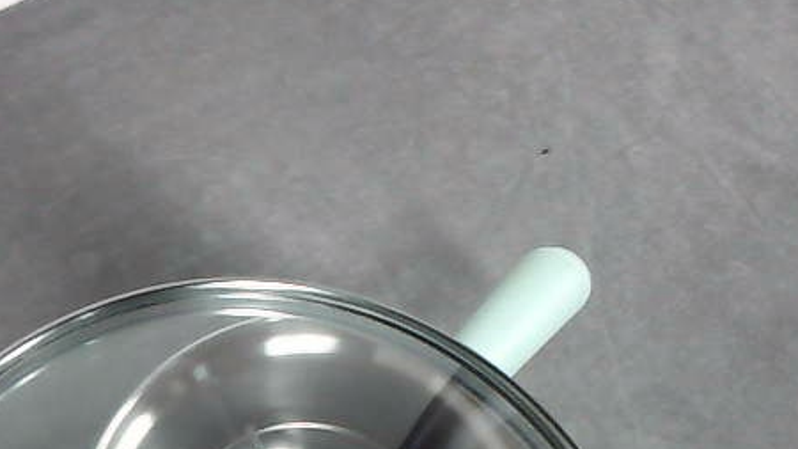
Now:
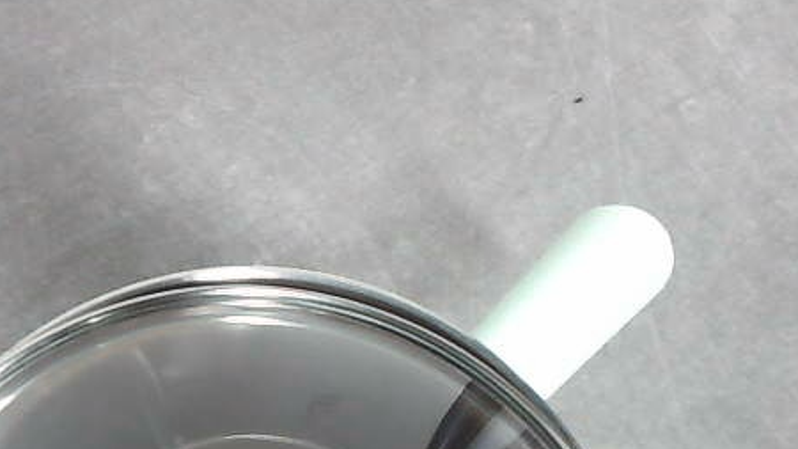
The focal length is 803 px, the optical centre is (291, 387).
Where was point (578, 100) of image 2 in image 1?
[545, 151]
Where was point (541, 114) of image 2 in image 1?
[515, 164]
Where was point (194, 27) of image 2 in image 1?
[237, 107]
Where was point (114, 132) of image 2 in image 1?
[180, 194]
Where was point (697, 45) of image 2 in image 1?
[643, 100]
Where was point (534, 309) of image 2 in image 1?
[490, 323]
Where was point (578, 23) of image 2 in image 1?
[545, 88]
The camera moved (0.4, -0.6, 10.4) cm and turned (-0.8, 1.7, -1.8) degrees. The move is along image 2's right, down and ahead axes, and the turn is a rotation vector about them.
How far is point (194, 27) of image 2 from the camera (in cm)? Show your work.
Match in image 1: (237, 107)
Lens distortion: small
Corrected for the turn = (237, 107) rotated by (0.8, -1.7, 1.8) degrees = (222, 92)
Shift in y = 92 - 27 = 65 px
Pixels from centre = 92 - 387 = -295 px
Depth = (focal length × move down - pixels from centre × move ahead) / shift = (803 × (-0.6) - (-295) × 10.4) / 65 = (-481.8 - (-3068)) / 65 = 2586.2 / 65 = 39.8 cm
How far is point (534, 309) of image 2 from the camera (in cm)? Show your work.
Match in image 1: (490, 323)
Lens distortion: small
Corrected for the turn = (490, 323) rotated by (0.8, -1.7, 1.8) degrees = (467, 318)
Shift in x = 467 - 534 = -67 px
Pixels from centre = 467 - 291 = 176 px
Depth = (focal length × move right - pixels from centre × move ahead) / shift = (803 × 0.4 - 176 × 10.4) / (-67) = (321.2 - 1830.4) / (-67) = -1509.2 / (-67) = 22.5 cm
